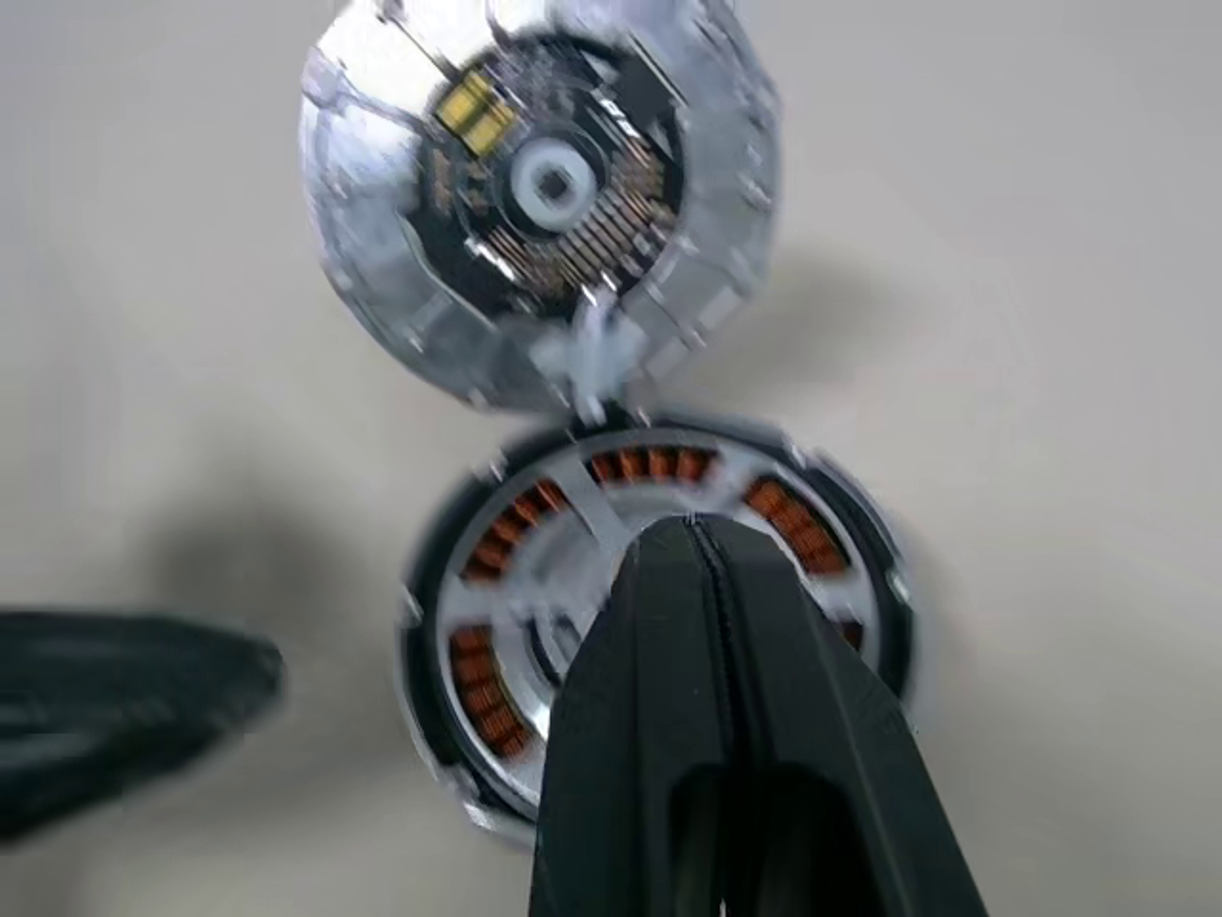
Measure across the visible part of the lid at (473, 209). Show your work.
Real size ≈ 9.0 cm
Endpoints: (312, 209), (772, 209)
Size in the image = 772 - 312 = 460 px
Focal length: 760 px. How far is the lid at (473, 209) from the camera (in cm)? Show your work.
Depth = focal length · real size / size in the image = 760 · 9.0 / 460 = 14.9 cm
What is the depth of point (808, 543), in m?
0.144
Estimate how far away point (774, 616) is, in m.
0.070
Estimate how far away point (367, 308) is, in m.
0.147
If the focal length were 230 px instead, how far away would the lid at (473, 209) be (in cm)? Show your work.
Depth = focal length · real size / size in the image = 230 · 9.0 / 460 = 4.5 cm
